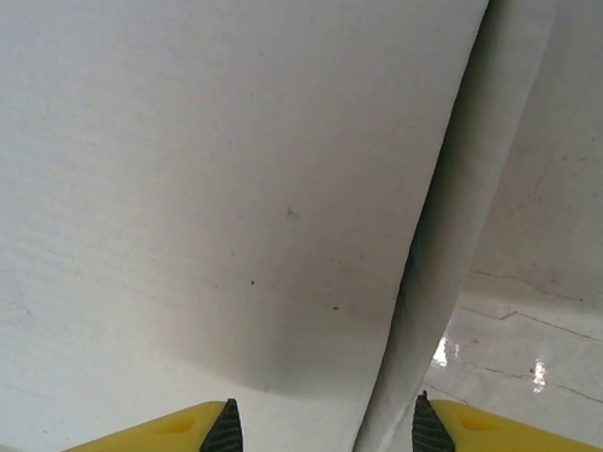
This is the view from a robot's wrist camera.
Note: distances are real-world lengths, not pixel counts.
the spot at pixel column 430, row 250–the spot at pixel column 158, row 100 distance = 73 mm
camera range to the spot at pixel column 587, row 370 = 109 mm
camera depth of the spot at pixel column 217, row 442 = 76 mm
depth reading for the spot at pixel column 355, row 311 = 118 mm
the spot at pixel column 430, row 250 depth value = 106 mm
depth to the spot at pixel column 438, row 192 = 101 mm
